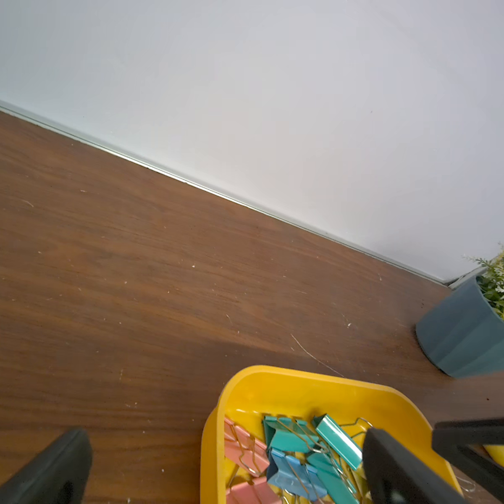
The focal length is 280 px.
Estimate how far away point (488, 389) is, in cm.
50.7
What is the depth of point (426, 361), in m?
0.477
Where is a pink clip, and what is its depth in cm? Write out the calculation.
Location: (245, 450)
Opposite edges: (233, 461), (251, 435)
Size in the image = sqrt((251 - 233)^2 + (461 - 435)^2) = 32 px
Actual size: about 2.8 cm
Depth = focal length * actual size / size in the image = 280 * 2.8 / 32 = 24.5 cm
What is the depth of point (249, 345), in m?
0.339
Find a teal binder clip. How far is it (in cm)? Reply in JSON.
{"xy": [287, 433], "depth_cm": 27.7}
